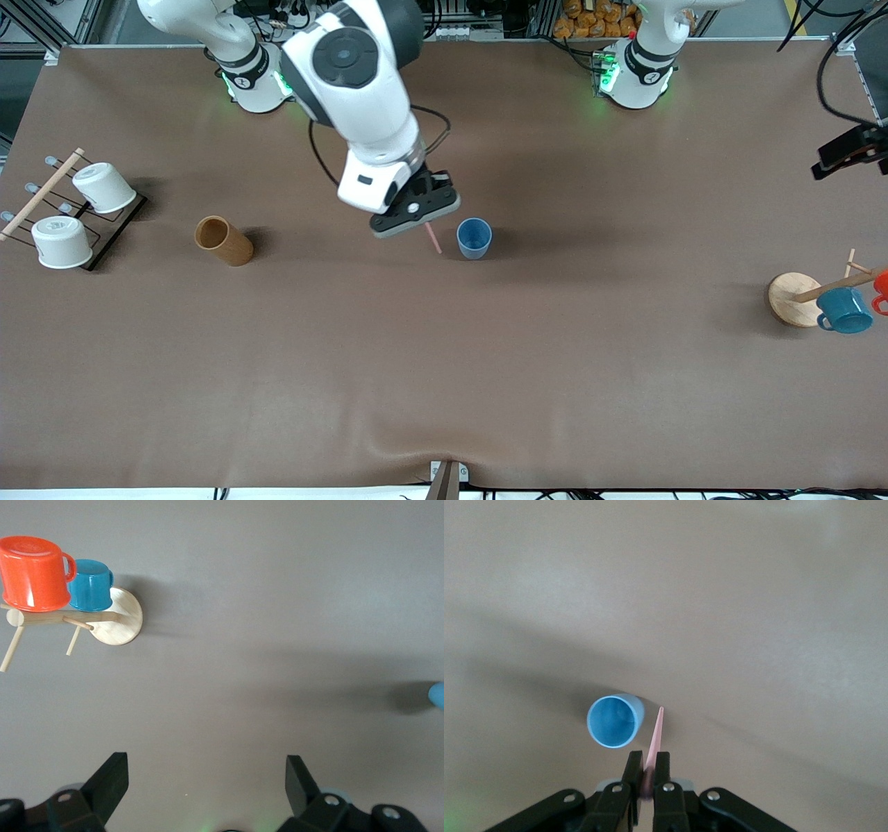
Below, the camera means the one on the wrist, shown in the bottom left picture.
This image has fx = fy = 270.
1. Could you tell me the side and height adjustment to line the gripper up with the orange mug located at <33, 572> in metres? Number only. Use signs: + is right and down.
-0.216, -0.163
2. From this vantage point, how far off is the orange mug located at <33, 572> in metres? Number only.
0.316
